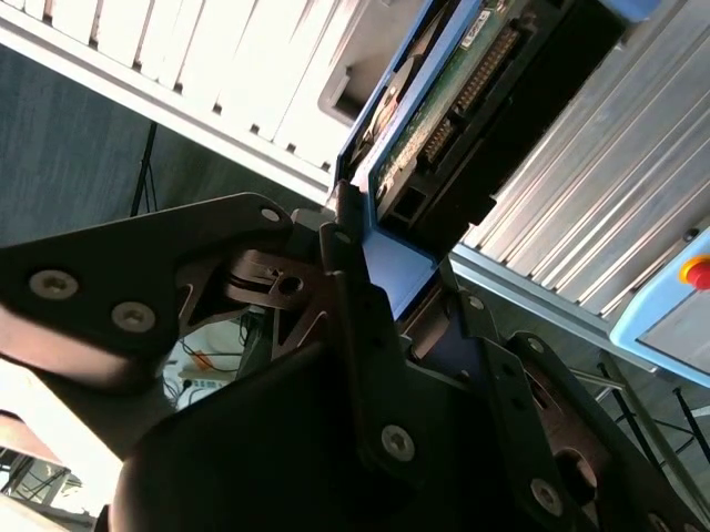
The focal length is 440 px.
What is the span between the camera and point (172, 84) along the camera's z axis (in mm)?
409

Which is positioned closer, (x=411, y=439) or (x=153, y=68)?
(x=411, y=439)

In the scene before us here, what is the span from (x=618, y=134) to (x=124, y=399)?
495 mm

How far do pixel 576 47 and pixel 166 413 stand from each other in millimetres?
111

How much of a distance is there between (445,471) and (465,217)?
70 millimetres

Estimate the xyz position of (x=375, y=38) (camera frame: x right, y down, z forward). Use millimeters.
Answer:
(19, -197, 381)

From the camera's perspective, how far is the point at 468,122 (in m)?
0.110

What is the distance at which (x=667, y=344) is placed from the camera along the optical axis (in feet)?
1.748

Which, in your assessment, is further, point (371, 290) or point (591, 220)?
point (591, 220)

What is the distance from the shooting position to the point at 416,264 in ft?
0.422

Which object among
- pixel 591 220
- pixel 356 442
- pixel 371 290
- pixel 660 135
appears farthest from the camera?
pixel 591 220

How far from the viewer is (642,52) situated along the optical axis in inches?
15.47

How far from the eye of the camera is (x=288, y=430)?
0.218 ft

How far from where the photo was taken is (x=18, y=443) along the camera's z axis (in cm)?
8.1

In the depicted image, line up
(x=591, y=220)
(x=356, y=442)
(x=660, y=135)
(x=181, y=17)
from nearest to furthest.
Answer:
(x=356, y=442)
(x=181, y=17)
(x=660, y=135)
(x=591, y=220)

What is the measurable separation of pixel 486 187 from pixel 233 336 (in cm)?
139.8

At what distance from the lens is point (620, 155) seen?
444 mm

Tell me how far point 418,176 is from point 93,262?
0.260 feet

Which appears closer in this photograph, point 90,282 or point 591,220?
point 90,282

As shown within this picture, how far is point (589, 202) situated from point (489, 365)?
1.471 ft

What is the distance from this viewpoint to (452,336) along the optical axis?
0.377 feet

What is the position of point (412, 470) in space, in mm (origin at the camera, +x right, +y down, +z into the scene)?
(8, 30, 63)

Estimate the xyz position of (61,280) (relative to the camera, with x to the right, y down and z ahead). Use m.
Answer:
(-0.046, 0.003, 0.069)
